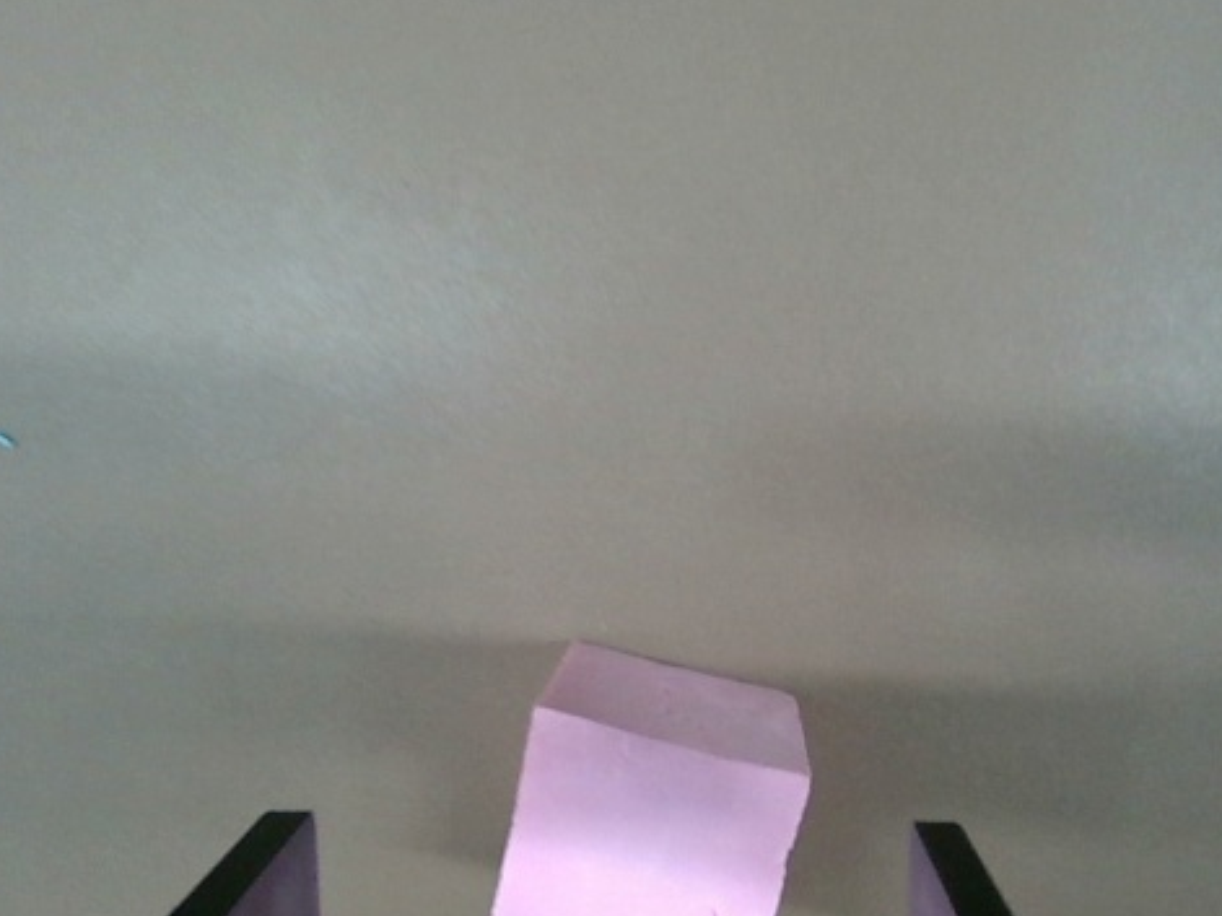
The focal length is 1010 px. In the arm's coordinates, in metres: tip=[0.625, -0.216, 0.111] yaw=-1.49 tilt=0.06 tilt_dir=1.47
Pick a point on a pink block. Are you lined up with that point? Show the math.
Pink block: pixel (660, 803)
Where the gripper would land: (649, 748)
Error right in the picture ≈ 0.002 m
Error up in the picture ≈ -0.013 m
Picture right, in the arm's axes = (cos(yaw), sin(yaw)) = (cos(-1.49), sin(-1.49)) = (0.081, -0.997)
Picture up, in the arm's axes = (-sin(yaw), cos(yaw)) = (0.997, 0.081)
Move = error right · picture right + error up · picture up = 0.002 · (0.081, -0.997) + (-0.013) · (0.997, 0.081) = (-0.013, -0.003) m
Goal = tip + move = (0.625, -0.216) + (-0.013, -0.003) = (0.612, -0.219) m
Distance to move = √((-0.013)² + (-0.003)²) = 0.013 m
Lined up (within 0.02 m)? 0.013 < 0.02, so yes
